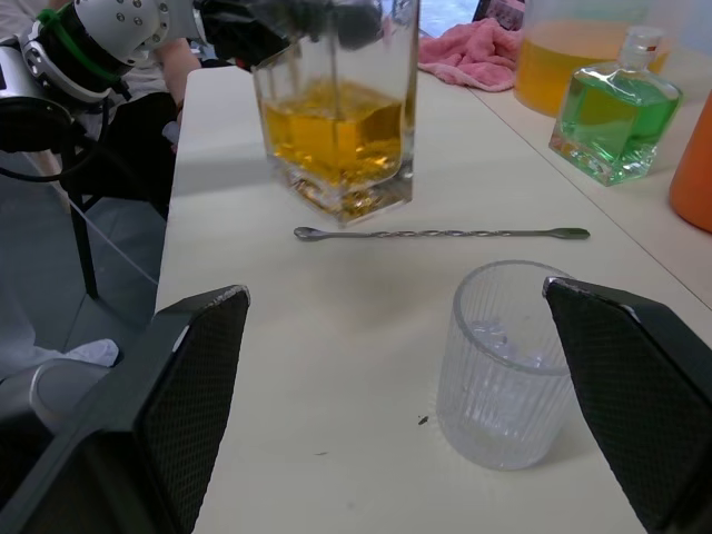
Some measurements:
Could you check if the spot at <642, 326> is closer to the camera than 2 inches? Write 1 for yes and 0 for no.
=> 0
The spot at <405, 444> — depth? A rough figure will do. Reply in plain English.
=> The spot at <405, 444> sits about 10 inches away.
Report the point-to-point distance between the spot at <141, 42> and the spot at <214, 328>. A rough figure will do. Reply in plain English.
=> approx 13 inches
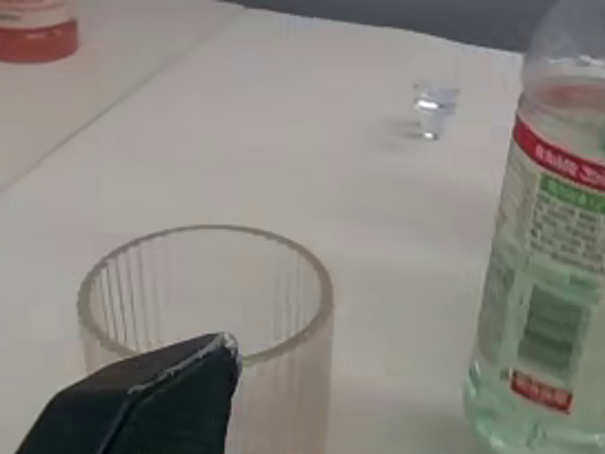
Could you check if the spot at <10, 221> is closer to the camera than 30 inches? Write 1 for yes and 0 for no.
=> 1
The spot at <3, 194> — depth? A rough figure will do. Reply in plain English.
=> The spot at <3, 194> sits about 19 inches away.
Report the point-to-point distance between the spot at <81, 412> and the spot at <10, 221>. A rough figure will do. Reply in plain English.
=> approx 16 inches
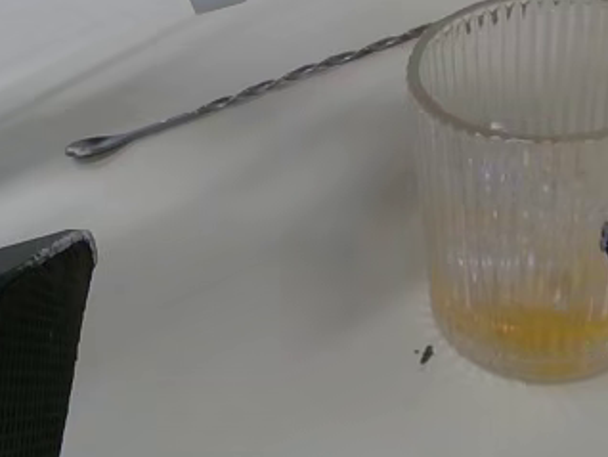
Could you check if the spot at <54, 247> is closer to the camera than 2 inches? Write 1 for yes and 0 for no.
=> 0
The spot at <345, 226> — depth? A rough figure will do. Reply in plain English.
=> The spot at <345, 226> sits about 11 inches away.
Report the point-to-point distance between the spot at <54, 247> and the spot at <67, 44>. A rough figure will do. Reply in plain English.
=> approx 14 inches
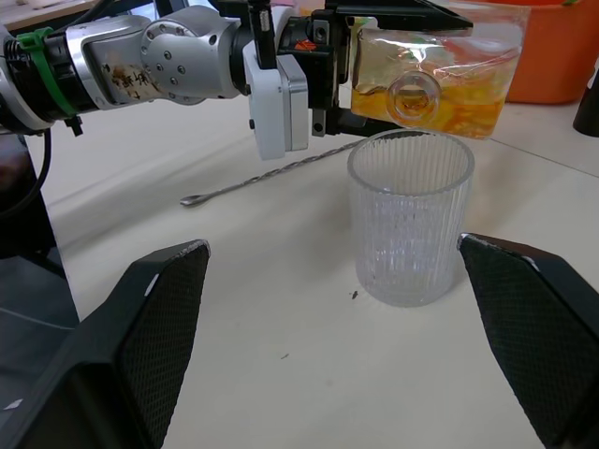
Could you check if the spot at <203, 182> is closer to the camera than 30 inches? Write 1 for yes and 0 for no.
=> 1
The spot at <19, 119> — depth? A rough figure will do. Reply in plain English.
=> The spot at <19, 119> sits about 10 inches away.
Report the point-to-point distance between the spot at <203, 182> and the spot at <34, 51>. A rough figure will do. Reply in plain English.
=> approx 7 inches
